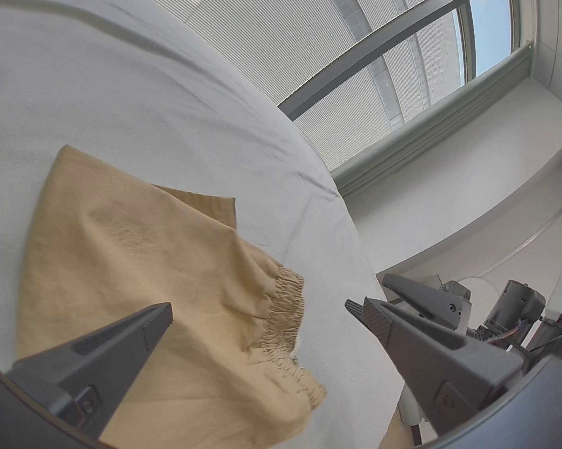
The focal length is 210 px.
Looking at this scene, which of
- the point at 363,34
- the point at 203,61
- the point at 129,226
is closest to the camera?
the point at 129,226

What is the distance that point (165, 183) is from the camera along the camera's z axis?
209 millimetres

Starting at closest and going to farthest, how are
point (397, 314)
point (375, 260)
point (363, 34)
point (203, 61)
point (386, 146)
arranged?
point (397, 314)
point (203, 61)
point (363, 34)
point (386, 146)
point (375, 260)

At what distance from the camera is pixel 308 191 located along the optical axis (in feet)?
2.170

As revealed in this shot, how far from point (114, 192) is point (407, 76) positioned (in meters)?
1.754

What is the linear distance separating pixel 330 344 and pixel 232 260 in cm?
25.8

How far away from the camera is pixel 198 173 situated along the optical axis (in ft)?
0.866

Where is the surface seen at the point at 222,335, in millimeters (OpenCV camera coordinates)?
(-48, 96, 161)

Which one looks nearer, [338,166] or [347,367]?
[347,367]

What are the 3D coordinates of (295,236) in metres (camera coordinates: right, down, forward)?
(0.030, 0.025, 0.414)

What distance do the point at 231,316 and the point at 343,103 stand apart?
1461 millimetres

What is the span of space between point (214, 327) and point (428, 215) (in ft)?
6.290

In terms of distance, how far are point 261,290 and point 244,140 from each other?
0.365 m

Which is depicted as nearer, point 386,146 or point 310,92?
point 310,92

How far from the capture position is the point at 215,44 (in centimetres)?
79.4

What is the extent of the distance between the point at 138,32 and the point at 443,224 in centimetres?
211.3

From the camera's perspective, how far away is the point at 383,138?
1.529 metres

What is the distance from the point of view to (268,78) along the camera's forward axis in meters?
1.048

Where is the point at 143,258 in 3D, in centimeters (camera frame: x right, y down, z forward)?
(-9.8, 2.6, 12.7)

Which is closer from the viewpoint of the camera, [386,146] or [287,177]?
[287,177]

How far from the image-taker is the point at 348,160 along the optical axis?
1661 mm

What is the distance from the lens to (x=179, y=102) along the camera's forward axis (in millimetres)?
294

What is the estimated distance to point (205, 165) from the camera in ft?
0.930
